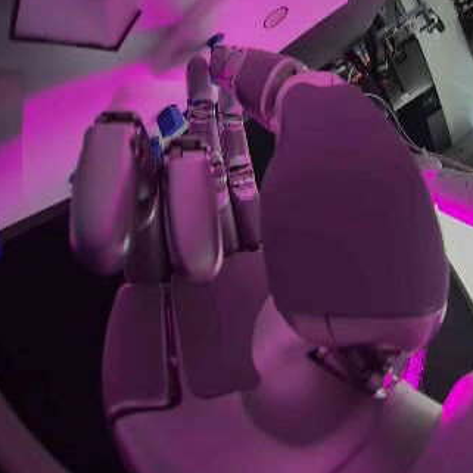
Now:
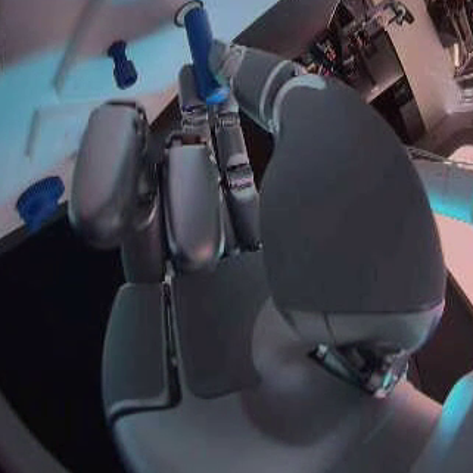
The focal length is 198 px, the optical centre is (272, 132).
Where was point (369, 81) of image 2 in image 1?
[398, 89]
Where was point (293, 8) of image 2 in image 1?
[342, 16]
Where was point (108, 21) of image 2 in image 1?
[219, 11]
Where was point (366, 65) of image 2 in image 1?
[396, 72]
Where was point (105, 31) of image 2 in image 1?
[213, 20]
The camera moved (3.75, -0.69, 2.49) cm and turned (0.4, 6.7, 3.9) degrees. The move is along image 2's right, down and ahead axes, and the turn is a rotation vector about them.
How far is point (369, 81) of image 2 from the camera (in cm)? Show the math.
Match in image 1: (398, 89)
Lens distortion: too large to triangulate
Depth by eye ≈ 128.0 cm
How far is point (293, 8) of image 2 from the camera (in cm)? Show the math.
Match in image 1: (342, 16)
Lens distortion: too large to triangulate
Depth by eye ≈ 25.8 cm
